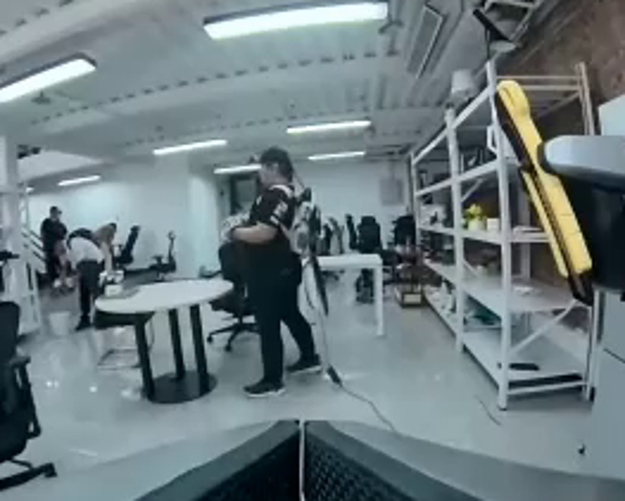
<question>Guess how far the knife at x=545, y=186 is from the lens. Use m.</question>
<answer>0.216 meters, roughly.</answer>
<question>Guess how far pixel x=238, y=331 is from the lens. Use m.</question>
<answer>3.705 meters, roughly.</answer>
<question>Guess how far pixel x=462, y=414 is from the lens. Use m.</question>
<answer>2.034 meters, roughly.</answer>
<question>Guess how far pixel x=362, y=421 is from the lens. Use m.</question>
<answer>2.092 meters, roughly.</answer>
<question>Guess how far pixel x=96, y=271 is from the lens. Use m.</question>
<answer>3.114 meters, roughly.</answer>
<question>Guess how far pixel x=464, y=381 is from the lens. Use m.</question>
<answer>2.456 meters, roughly.</answer>
